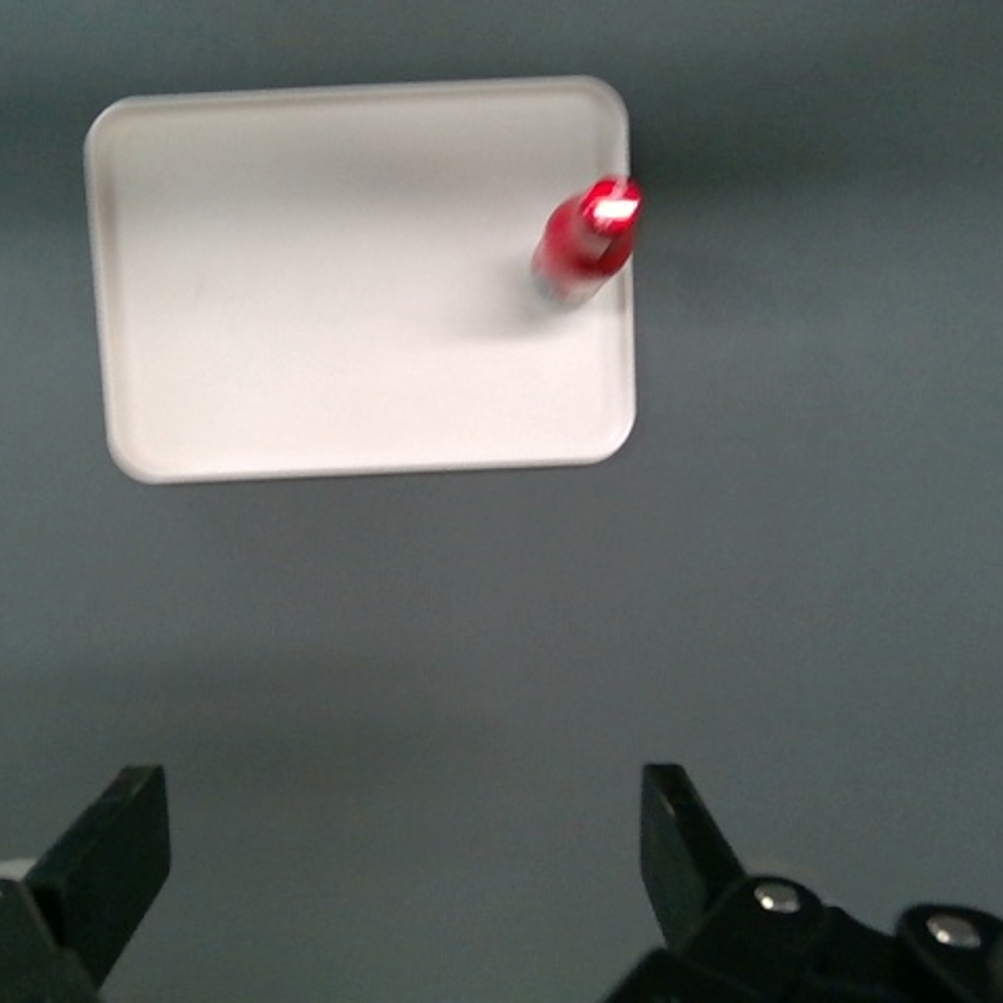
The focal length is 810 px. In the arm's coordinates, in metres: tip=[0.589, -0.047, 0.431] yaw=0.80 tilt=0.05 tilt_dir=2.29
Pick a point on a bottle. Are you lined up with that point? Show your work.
Bottle: at (588, 235)
Spot straight below the gripper: (434, 527)
Offset right in the picture ≈ 0.094 m
Offset up in the picture ≈ 0.179 m
Picture right, in the arm's axes = (cos(yaw), sin(yaw)) = (cos(0.80), sin(0.80)) = (0.697, 0.717)
Picture up, in the arm's axes = (-sin(yaw), cos(yaw)) = (-0.717, 0.697)
Move = offset right × picture right + offset up × picture up = 0.094 × (0.697, 0.717) + 0.179 × (-0.717, 0.697) = (-0.063, 0.192) m
Goal = tip + move = (0.589, -0.047) + (-0.063, 0.192) = (0.526, 0.145) m
Distance to move = √((-0.063)² + 0.192²) = 0.202 m
Lined up (within 0.02 m)? 0.202 ≥ 0.02, so no
